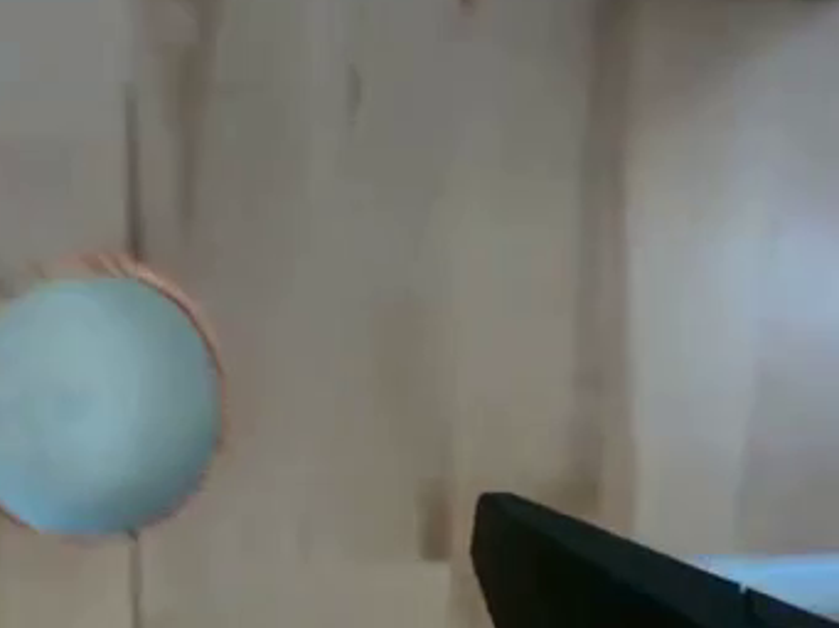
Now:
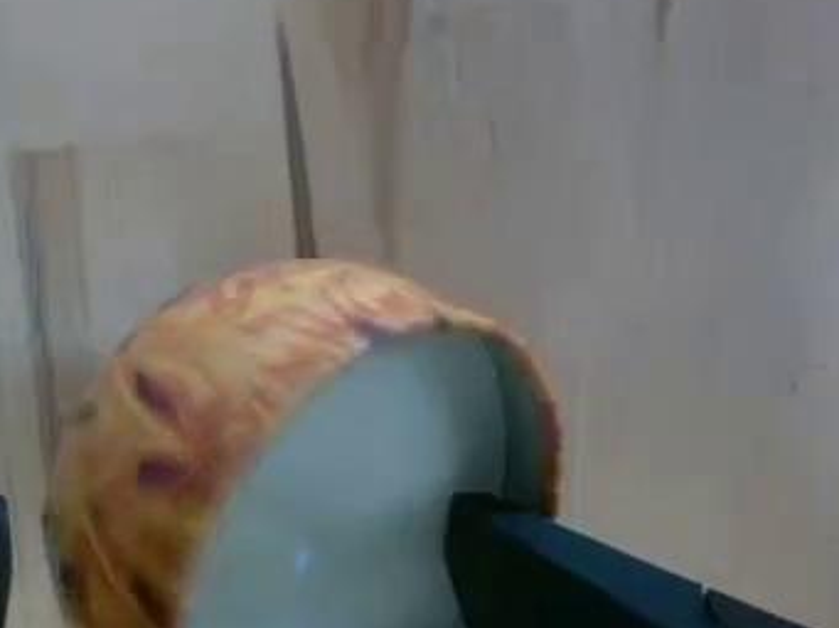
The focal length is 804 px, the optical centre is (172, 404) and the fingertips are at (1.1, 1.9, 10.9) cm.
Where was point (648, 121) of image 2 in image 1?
[343, 167]
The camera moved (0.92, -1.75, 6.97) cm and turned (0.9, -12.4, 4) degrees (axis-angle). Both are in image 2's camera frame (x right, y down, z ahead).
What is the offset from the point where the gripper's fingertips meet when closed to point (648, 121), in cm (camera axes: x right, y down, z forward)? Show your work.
In image 1: (343, 167)
Lens distortion: small
With the camera's turn undone = (343, 167) rotated by (-0.9, 12.4, -4) degrees = (517, 146)
Disparity in x = 517 − 648 = -131 px
Pixels from centre = 517 − 172 = 345 px
Depth = (focal length × move right − pixels from centre × move ahead) ÷ disparity = (804 × 0.92 − 345 × 6.97) ÷ (-131) = (739.68 − 2404.65) ÷ (-131) = -1664.97 ÷ (-131) = 12.7 cm
Right of the camera = (x − centre x) × depth ÷ focal length = (648 − 172) × 12.7 ÷ 804 = 7.5 cm
Down from the camera = (y − centre y) × depth ÷ focal length = (121 − 404) × 12.7 ÷ 804 = -4.5 cm
Offset = (right, down, depth) − fingertips = (7.5, -4.5, 12.7) − (1.1, 1.9, 10.9) = (6.4, -6.4, 1.8) cm
Between the fingers? no
